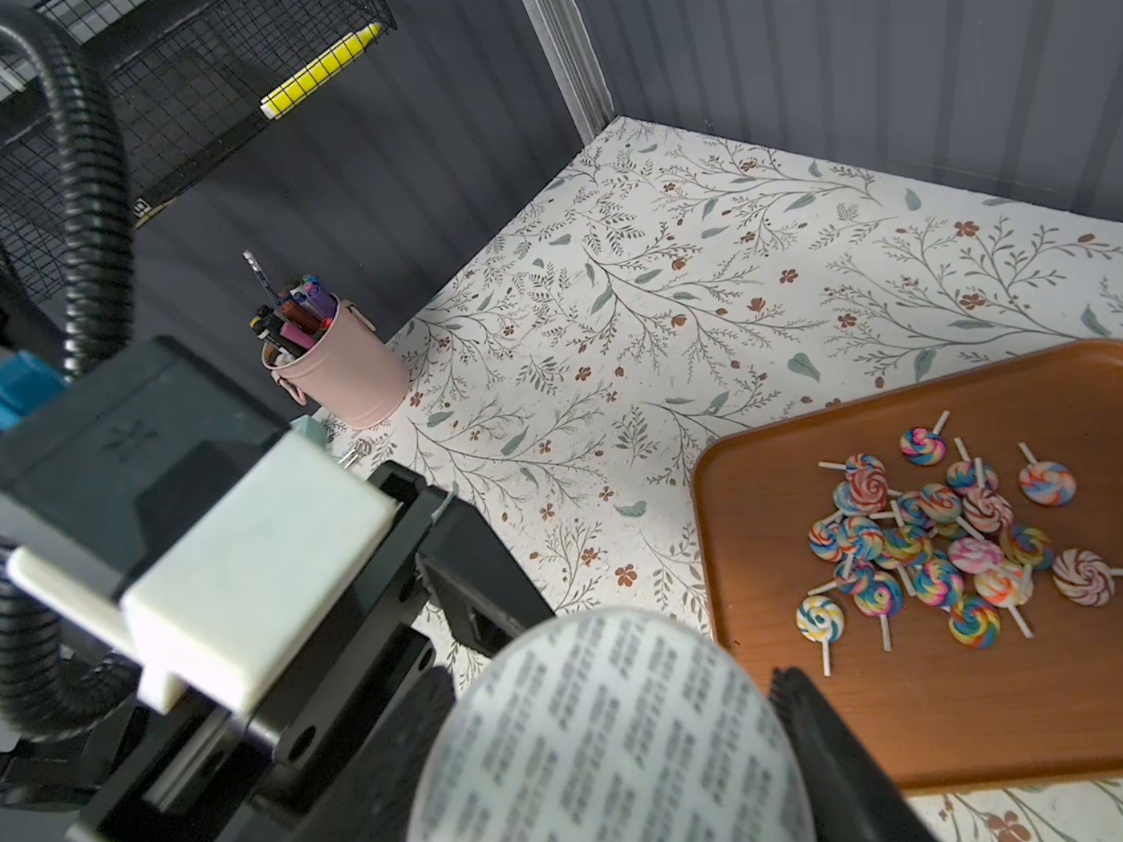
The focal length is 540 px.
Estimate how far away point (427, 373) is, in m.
0.618
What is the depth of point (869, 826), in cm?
6.1
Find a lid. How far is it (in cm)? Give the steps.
Pixel: (618, 754)
Endpoints: (433, 745), (790, 745)
Size in the image = 790 - 433 = 357 px
Physical size ≈ 4.6 cm
Depth = focal length · physical size / size in the image = 540 · 4.6 / 357 = 7.0 cm
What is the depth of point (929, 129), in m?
0.471
